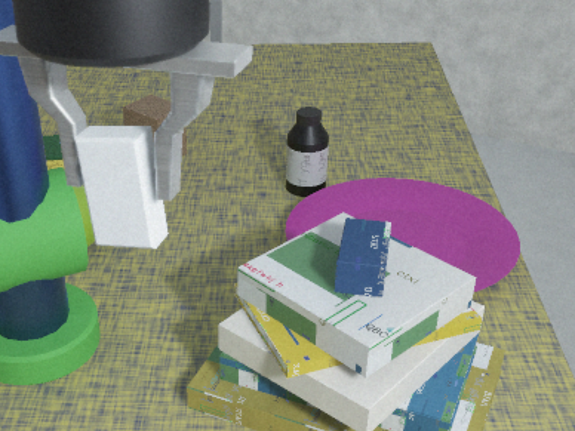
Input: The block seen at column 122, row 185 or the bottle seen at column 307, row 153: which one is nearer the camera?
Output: The block
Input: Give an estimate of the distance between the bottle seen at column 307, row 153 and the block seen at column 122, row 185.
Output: 28.5 inches
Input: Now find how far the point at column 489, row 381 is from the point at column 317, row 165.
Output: 15.4 inches
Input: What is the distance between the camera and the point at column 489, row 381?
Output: 29.7 inches
